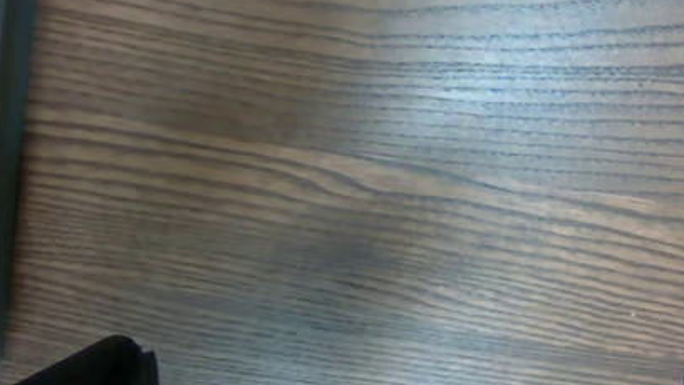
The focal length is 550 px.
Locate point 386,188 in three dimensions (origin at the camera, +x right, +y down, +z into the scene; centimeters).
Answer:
(2.0, -0.2, 23.6)

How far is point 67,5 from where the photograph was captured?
0.231m

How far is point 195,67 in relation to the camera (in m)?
0.232

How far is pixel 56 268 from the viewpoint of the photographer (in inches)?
9.92

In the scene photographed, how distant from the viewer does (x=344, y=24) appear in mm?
225

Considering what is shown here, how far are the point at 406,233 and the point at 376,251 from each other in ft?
0.051

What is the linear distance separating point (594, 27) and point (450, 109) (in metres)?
0.071

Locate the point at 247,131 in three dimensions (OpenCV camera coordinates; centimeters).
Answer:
(-3.9, -2.6, 23.6)

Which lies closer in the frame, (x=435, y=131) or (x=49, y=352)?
(x=435, y=131)

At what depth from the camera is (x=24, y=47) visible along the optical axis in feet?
0.754

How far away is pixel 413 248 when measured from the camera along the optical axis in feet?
0.790

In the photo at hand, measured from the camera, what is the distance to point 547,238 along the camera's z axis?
23.6 cm

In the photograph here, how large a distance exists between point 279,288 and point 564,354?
0.442 feet

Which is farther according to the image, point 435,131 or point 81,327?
point 81,327

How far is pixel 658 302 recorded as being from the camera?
0.238m

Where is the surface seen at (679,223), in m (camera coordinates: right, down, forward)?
(0.153, 0.014, 0.231)

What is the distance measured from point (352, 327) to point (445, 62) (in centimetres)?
12.4

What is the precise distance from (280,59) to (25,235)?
0.438 feet

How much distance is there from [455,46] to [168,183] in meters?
0.135

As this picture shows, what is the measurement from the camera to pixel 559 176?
0.757ft
